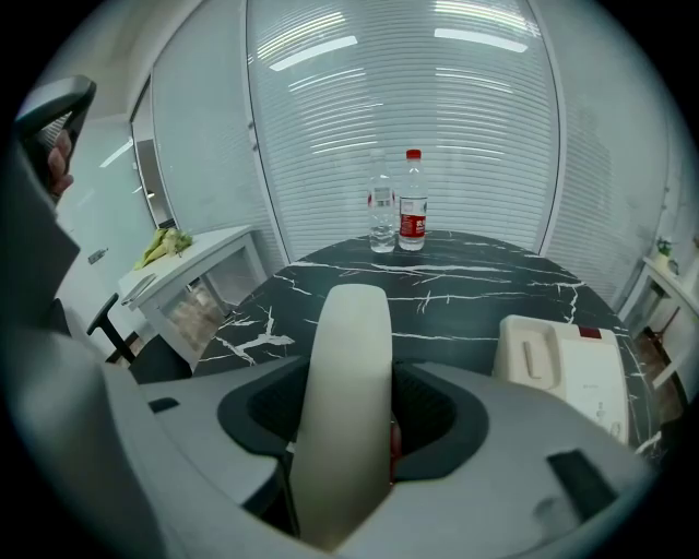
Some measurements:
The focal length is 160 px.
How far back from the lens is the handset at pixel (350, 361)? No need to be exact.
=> Its depth is about 4 in.
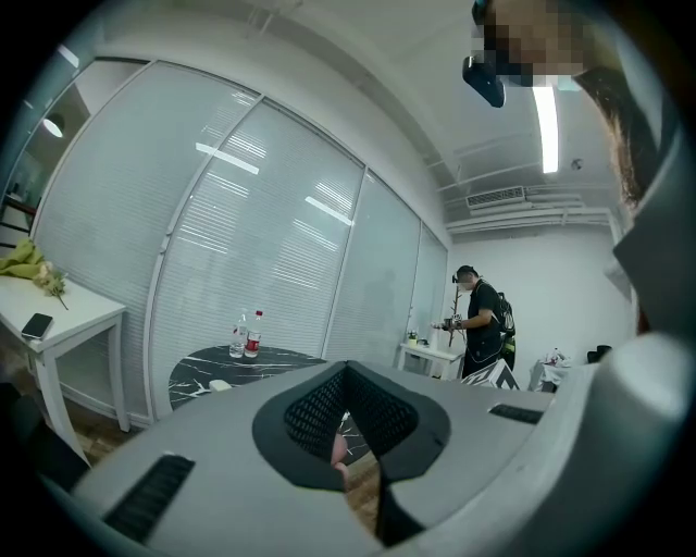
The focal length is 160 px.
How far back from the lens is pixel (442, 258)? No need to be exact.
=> Its depth is about 96 in.
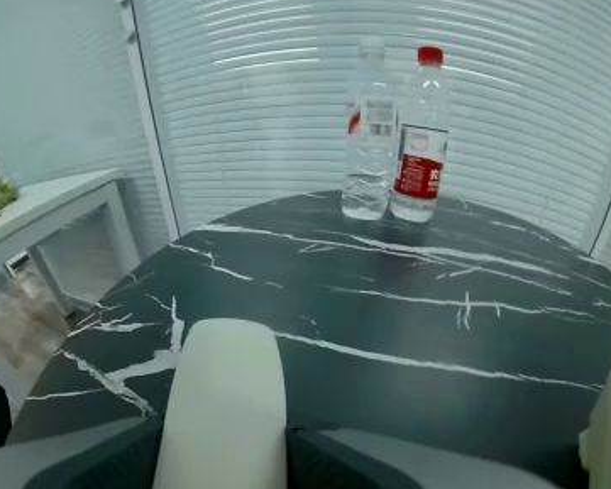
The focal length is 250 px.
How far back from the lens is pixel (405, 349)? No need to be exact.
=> Its depth is about 7 in.
